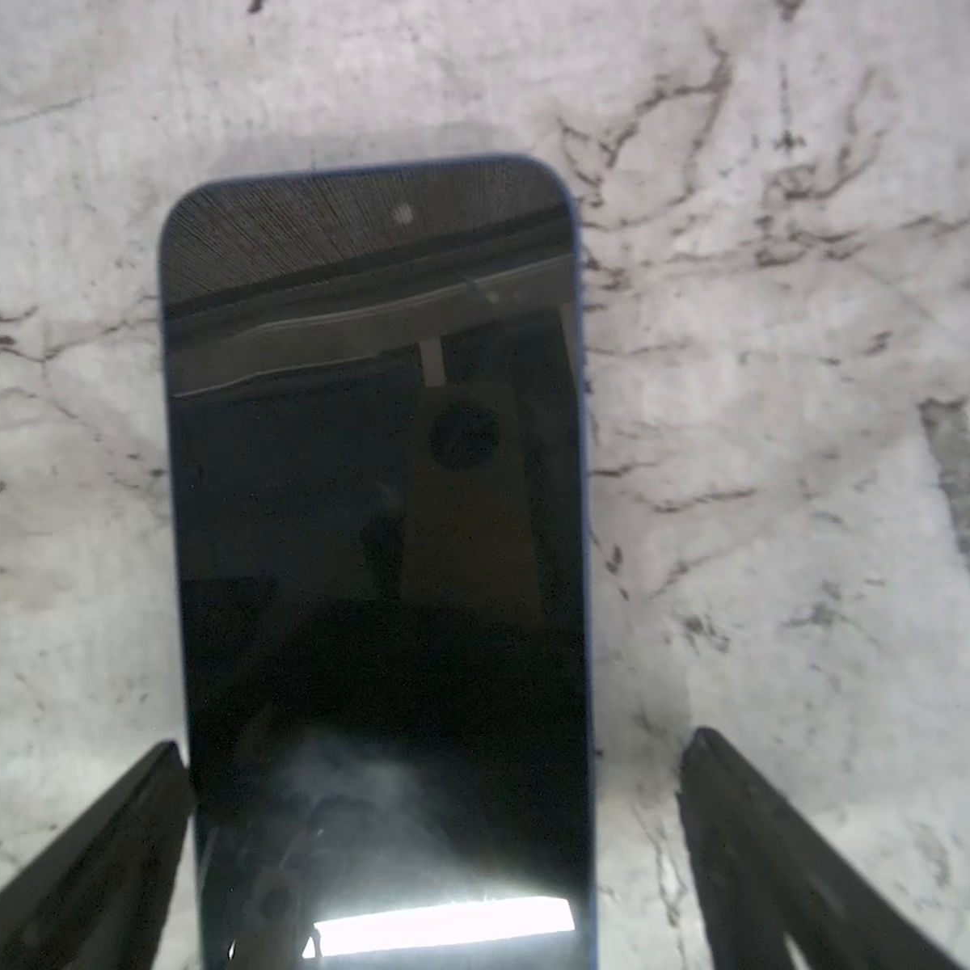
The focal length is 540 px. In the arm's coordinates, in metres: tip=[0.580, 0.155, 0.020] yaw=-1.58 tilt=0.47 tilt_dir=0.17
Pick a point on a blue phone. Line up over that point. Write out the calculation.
Blue phone: at (378, 503)
Going straight down, the gripper lands at: (411, 774)
Error right in the picture ~ -0.005 m
Error up in the picture ~ 0.044 m
Picture right, in the arm's axes = (cos(yaw), sin(yaw)) = (cos(-1.58), sin(-1.58)) = (-0.009, -1.000)
Picture up, in the arm's axes = (-sin(yaw), cos(yaw)) = (1.000, -0.009)
Move = error right * picture right + error up * picture up = -0.005 * (-0.009, -1.000) + 0.044 * (1.000, -0.009) = (0.044, 0.005) m
Target = tip + move = (0.580, 0.155) + (0.044, 0.005) = (0.624, 0.160) m
Distance to move = sqrt(0.044**2 + 0.005**2) = 0.044 m
Lined up before the move (within 0.02 m)? 0.044 >= 0.02, so no
